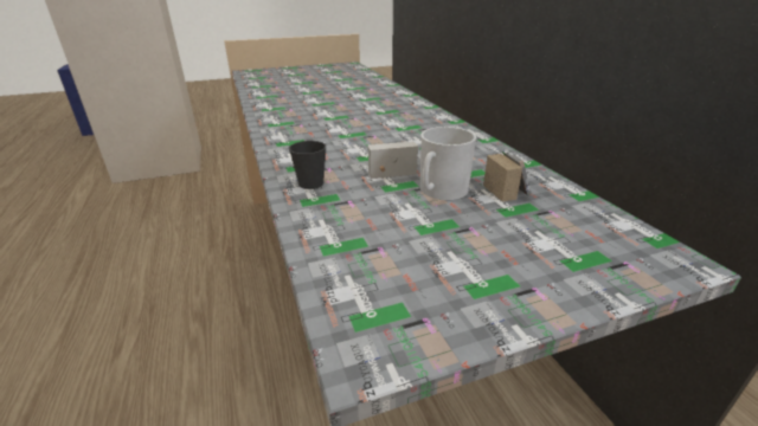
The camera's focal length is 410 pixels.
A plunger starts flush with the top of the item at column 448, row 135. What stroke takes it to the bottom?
10 centimetres
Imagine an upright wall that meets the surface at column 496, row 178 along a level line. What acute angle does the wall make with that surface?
0 deg
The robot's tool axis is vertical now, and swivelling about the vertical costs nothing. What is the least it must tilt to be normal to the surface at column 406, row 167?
90 deg
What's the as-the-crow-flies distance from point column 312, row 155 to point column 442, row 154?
24 centimetres
